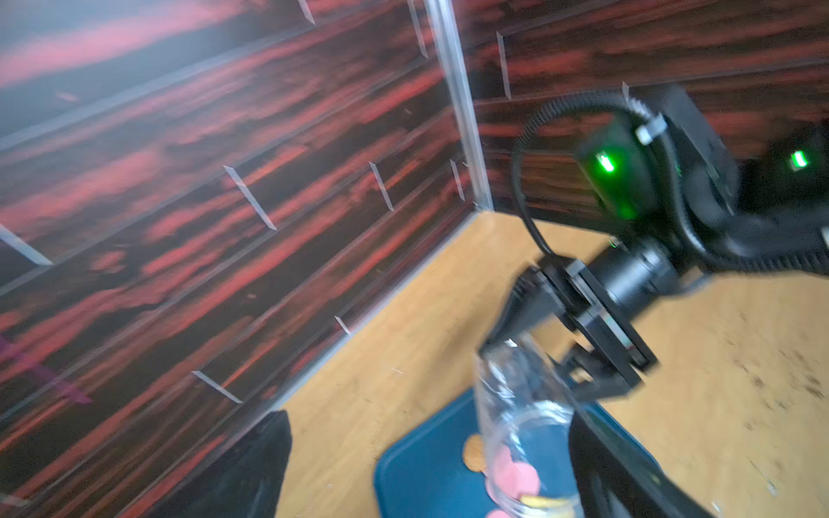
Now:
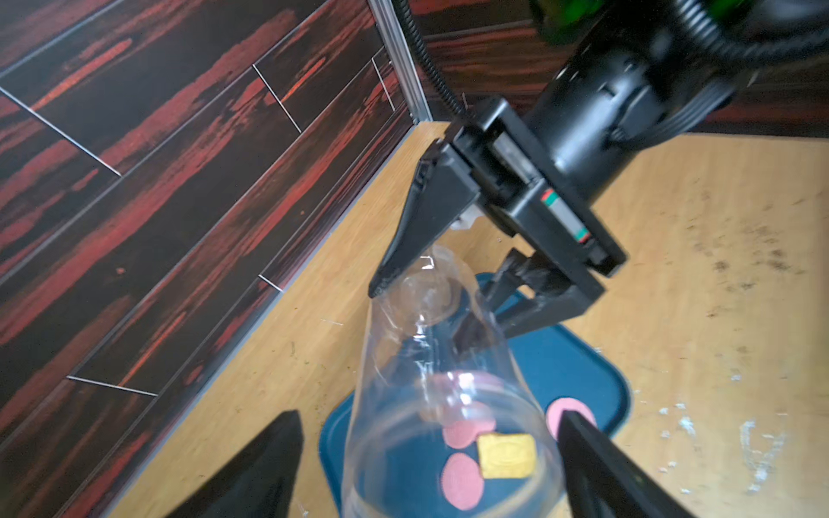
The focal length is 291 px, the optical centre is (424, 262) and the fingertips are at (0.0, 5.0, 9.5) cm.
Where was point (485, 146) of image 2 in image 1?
[566, 279]
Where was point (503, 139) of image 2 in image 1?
[579, 279]
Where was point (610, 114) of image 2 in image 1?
[647, 275]
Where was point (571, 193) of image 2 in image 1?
[619, 315]
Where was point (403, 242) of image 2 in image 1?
[507, 327]
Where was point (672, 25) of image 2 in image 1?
[678, 234]
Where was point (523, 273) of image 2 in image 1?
[584, 361]
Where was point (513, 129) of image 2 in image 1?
[584, 274]
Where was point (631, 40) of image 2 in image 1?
[658, 235]
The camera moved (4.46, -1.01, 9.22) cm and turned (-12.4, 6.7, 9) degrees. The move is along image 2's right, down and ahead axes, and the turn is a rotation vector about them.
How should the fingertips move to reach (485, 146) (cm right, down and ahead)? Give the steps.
Match in image 1: (566, 279)
Lens distortion: small, but non-square pixels can throw off triangulation
Estimated depth: about 12.6 cm
Right of the camera: about 2.6 cm
Down from the camera: about -4.7 cm
From the fingertips = (right, down, depth) - fingertips = (2.6, -4.7, 12.6) - (0.0, 5.0, 9.5) = (2.6, -9.7, 3.1) cm
Would closing now pinch that exact spot? no
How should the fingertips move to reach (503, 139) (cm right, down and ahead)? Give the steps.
Match in image 1: (579, 279)
Lens distortion: small, but non-square pixels can throw off triangulation
Estimated depth: about 11.0 cm
Right of the camera: about 3.0 cm
Down from the camera: about -4.4 cm
From the fingertips = (right, down, depth) - fingertips = (3.0, -4.4, 11.0) - (0.0, 5.0, 9.5) = (3.0, -9.4, 1.5) cm
Would closing now pinch that exact spot? no
